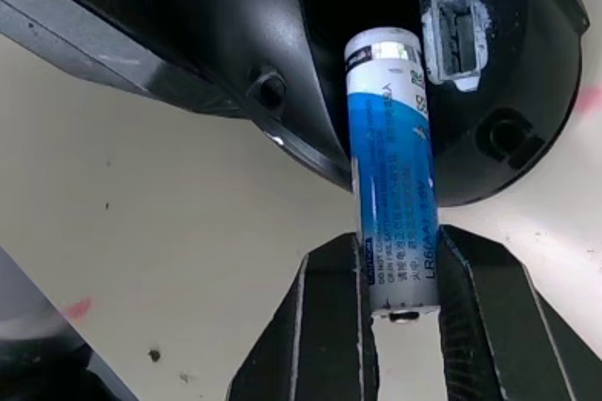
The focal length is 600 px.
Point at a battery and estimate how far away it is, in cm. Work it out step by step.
Location: (384, 62)
Endpoints: (354, 177), (432, 171)
Apparent span = √((432 − 354)² + (177 − 171)²) = 78 px
True span ≈ 1.3 cm
Distance = focal length × true span ÷ apparent span = 600 × 1.3 ÷ 78 = 10.0 cm
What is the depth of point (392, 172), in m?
0.096
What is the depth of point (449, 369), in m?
0.086
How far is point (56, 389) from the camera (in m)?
0.306
